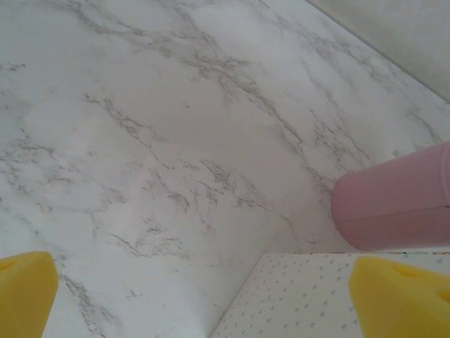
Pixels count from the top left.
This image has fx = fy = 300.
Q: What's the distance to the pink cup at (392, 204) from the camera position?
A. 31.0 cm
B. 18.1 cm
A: A
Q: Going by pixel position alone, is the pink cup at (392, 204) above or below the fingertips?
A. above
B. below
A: A
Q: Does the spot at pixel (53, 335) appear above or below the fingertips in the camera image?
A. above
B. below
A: B
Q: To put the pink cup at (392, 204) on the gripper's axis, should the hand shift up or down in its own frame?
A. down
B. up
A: A
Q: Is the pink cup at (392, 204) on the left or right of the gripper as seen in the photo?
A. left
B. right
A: B
